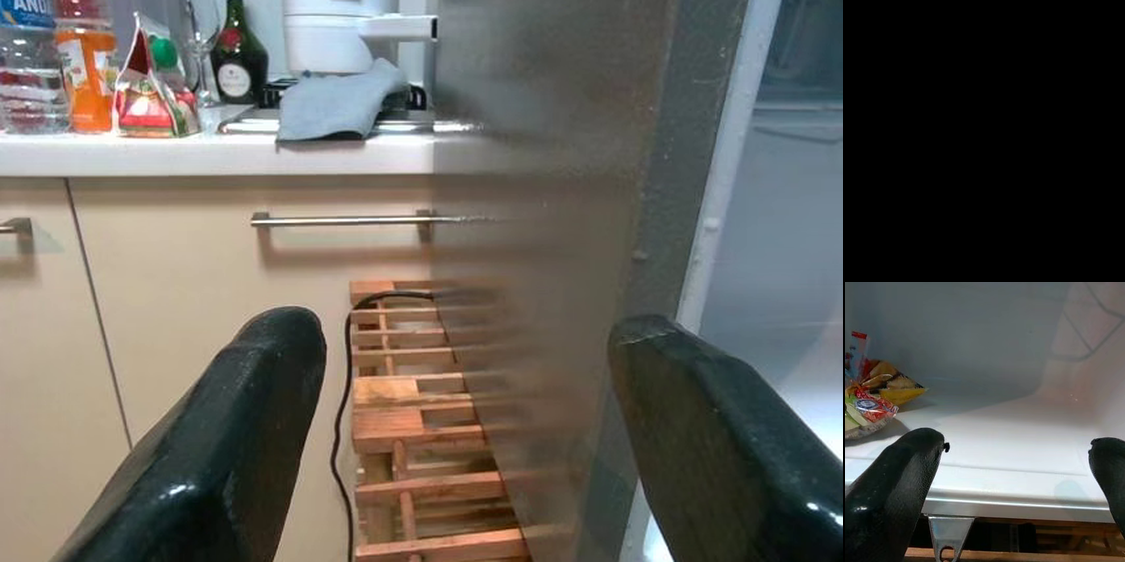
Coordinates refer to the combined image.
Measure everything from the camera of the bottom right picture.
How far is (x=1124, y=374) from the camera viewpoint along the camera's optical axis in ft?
0.77

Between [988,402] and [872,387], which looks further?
[988,402]

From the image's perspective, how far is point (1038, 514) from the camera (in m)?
0.19

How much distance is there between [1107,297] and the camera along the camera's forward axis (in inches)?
10.11

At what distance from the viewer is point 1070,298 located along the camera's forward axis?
0.911 feet

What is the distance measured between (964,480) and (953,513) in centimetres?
3.0

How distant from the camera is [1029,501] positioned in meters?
0.20

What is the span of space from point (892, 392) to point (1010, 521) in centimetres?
17.3

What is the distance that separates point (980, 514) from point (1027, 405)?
17.5 cm

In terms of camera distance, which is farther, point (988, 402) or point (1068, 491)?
point (988, 402)

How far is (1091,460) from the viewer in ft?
0.33

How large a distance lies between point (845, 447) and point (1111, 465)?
23.1cm

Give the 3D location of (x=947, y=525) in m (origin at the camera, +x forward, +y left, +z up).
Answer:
(0.196, 0.031, -0.085)

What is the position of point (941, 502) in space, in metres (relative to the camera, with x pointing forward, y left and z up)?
(0.193, 0.035, -0.065)

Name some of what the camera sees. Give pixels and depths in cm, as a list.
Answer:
- snack bag (855,402): 22.5 cm

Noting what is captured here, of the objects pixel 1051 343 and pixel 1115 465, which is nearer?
pixel 1115 465

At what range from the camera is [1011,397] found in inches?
13.27

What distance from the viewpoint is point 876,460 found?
7.2 cm
